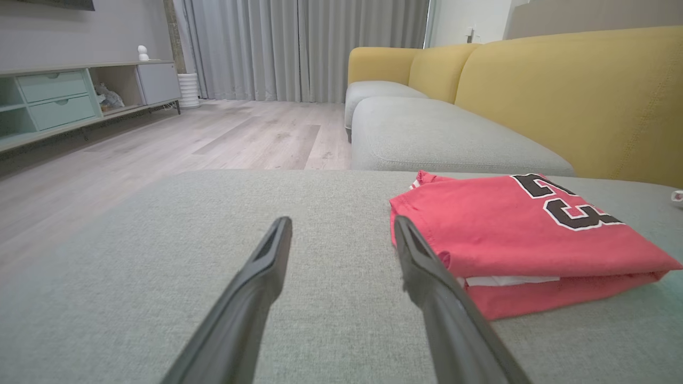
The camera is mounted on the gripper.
### Is the garment at column 512, row 234 farther from the camera than the surface at column 70, row 133? True or false?
False

### How far is the surface at column 447, row 83 from the garment at column 512, row 234? Round it.
1.7 meters

### Range to the surface at column 228, row 53? Round it.
3.3 meters

